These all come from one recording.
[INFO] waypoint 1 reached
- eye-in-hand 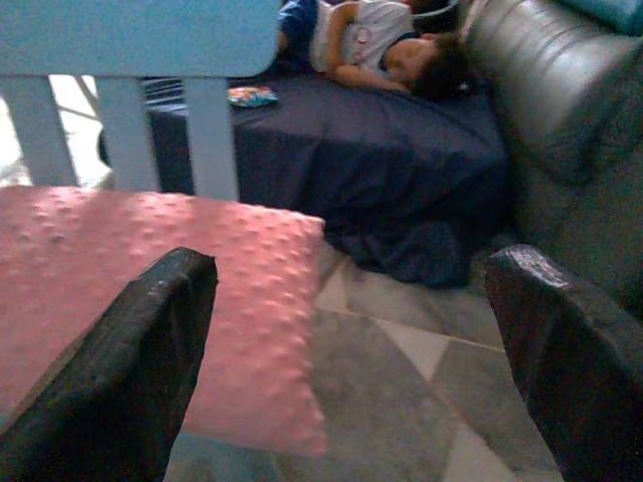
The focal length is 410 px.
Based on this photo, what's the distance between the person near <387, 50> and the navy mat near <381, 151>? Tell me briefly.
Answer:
About 14.9 inches, straight-line.
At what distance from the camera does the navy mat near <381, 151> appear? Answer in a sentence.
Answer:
The navy mat near <381, 151> sits about 32.3 inches away.
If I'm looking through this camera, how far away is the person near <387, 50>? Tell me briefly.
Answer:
Maybe 40.9 inches.
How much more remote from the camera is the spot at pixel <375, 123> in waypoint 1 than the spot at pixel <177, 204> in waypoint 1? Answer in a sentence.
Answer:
Depth difference is 18.1 inches.
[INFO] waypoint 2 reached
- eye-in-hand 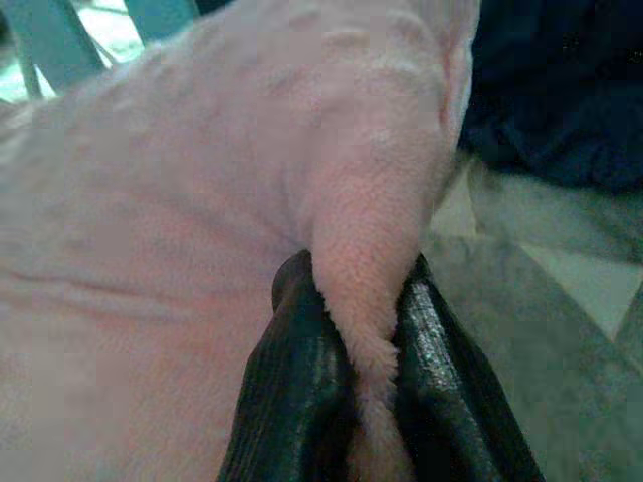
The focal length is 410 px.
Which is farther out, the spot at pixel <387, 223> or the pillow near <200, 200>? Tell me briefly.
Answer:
The pillow near <200, 200>.
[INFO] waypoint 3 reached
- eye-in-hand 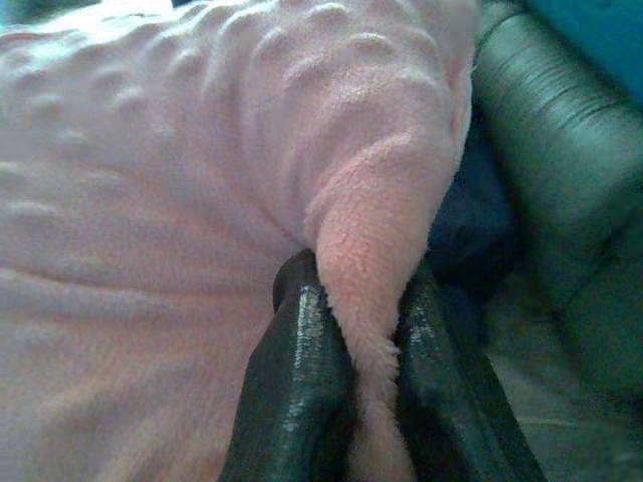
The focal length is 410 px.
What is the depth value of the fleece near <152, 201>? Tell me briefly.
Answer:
About 4.4 inches.
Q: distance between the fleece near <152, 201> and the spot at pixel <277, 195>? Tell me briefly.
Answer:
Approximately 1.5 inches.
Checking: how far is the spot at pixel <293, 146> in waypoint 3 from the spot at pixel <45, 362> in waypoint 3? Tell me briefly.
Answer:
Approximately 2.9 inches.
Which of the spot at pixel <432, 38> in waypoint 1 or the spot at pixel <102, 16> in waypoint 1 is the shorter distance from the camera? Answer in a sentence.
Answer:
The closer one is the spot at pixel <102, 16> in waypoint 1.
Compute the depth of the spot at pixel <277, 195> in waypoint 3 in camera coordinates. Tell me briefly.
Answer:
3.9 inches or so.
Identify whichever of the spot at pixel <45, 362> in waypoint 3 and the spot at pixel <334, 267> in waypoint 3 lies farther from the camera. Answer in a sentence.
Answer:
The spot at pixel <45, 362> in waypoint 3 is farther.
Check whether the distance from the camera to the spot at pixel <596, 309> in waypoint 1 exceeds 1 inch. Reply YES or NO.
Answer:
YES
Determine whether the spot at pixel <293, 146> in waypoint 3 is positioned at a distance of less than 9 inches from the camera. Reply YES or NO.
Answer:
YES
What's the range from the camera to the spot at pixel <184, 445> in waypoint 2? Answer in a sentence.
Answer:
I'd say 3.3 inches.
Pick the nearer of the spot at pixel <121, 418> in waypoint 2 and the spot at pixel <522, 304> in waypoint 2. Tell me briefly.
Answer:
The spot at pixel <121, 418> in waypoint 2, I think.
